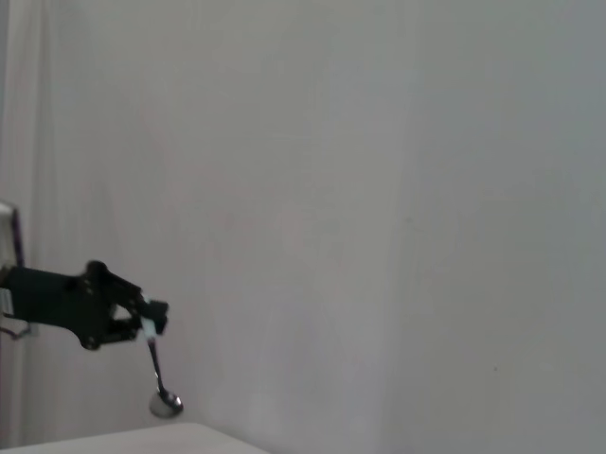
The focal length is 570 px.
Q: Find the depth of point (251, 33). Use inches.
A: approx. 33.7 in
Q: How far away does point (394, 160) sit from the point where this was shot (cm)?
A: approx. 66.6 cm
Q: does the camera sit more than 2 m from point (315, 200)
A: nope
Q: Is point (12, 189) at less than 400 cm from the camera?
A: yep
